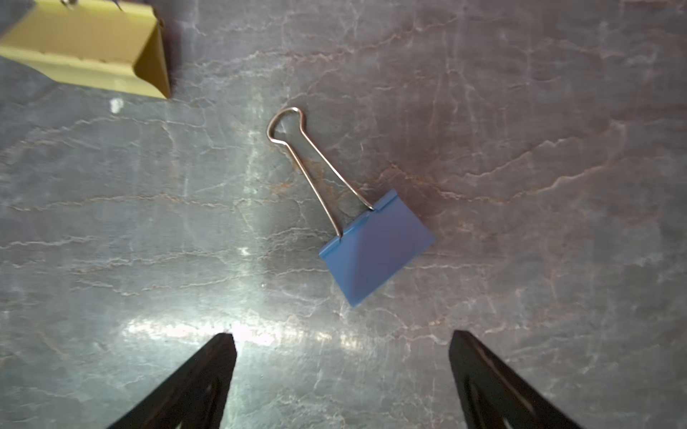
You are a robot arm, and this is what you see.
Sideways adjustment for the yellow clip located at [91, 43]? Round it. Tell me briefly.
Looks like 10 centimeters left.
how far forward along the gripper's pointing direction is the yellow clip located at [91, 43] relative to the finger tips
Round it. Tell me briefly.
Looks like 5 centimeters.
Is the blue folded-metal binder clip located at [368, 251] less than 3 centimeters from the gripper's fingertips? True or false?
false
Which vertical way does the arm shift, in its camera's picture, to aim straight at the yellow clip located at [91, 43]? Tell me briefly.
Up in the wrist-cam view.
